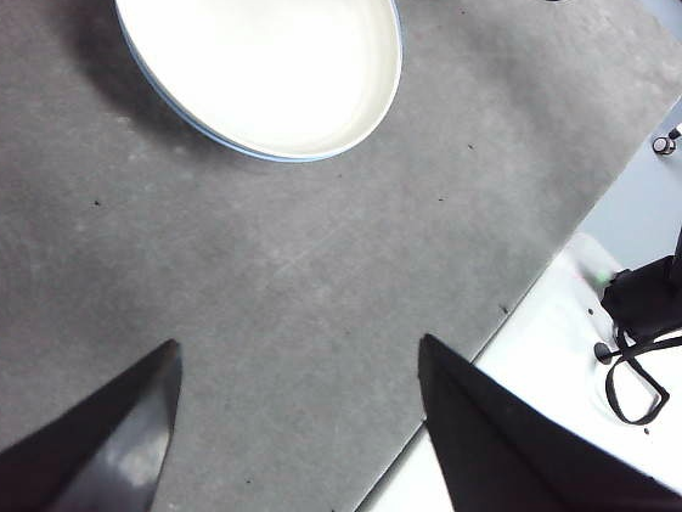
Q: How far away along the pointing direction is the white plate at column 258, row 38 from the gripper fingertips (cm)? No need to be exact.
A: Approximately 34cm.
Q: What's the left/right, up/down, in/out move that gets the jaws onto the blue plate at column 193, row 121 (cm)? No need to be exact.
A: 7cm left, 1cm up, 25cm forward.
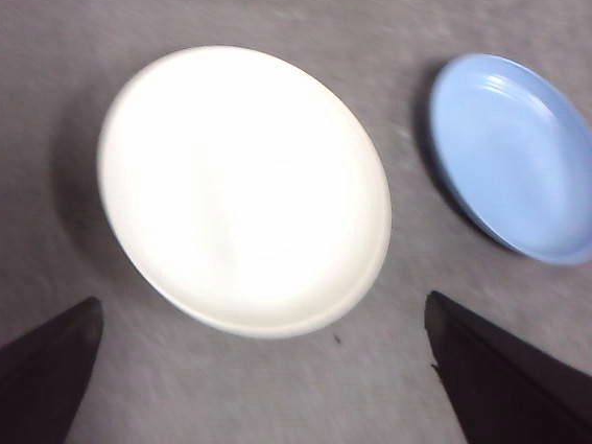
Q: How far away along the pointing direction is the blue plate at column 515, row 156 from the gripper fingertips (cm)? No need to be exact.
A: Approximately 33cm.
